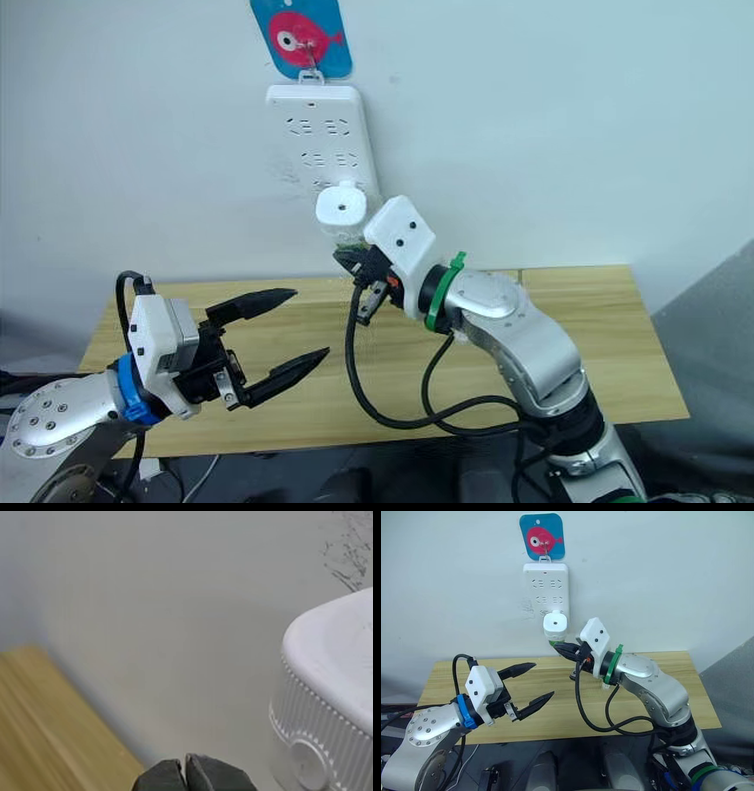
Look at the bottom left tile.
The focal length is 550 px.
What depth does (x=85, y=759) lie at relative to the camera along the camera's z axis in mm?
459

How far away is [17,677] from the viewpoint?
56.3 centimetres

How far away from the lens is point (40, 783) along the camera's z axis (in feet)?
1.41

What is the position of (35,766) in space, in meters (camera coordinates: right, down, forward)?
(-0.127, 0.097, 0.448)

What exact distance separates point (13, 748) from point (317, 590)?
316 mm

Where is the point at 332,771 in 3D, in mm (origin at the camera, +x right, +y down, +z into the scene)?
(33, 27, 125)

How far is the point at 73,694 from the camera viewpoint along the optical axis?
54.4 cm

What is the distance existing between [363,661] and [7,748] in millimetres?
397

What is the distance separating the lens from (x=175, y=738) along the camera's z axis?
0.43 metres

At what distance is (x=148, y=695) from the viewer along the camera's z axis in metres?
0.45

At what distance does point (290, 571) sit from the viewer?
0.27m

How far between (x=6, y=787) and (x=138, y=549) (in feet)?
0.70

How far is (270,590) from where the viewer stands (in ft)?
0.94

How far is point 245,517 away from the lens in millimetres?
288

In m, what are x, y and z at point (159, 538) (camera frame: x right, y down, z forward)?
(-0.018, -0.071, 0.363)
